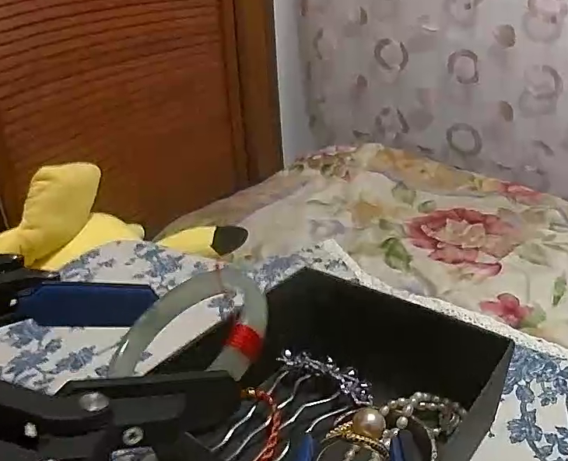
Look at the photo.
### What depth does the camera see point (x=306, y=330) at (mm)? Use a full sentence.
The estimated depth of point (x=306, y=330) from the camera is 281 millimeters.

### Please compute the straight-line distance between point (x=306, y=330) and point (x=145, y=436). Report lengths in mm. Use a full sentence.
The distance from point (x=306, y=330) to point (x=145, y=436) is 176 millimeters.

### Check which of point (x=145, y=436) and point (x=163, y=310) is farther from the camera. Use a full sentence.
In terms of distance to the camera, between point (x=145, y=436) and point (x=163, y=310) the larger belongs to point (x=163, y=310).

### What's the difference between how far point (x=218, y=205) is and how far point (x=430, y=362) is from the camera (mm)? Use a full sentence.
The front-to-back separation from point (x=430, y=362) back to point (x=218, y=205) is 935 millimeters.

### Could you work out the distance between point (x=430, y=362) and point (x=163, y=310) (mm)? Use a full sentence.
distance from point (x=430, y=362) to point (x=163, y=310) is roughly 136 millimeters

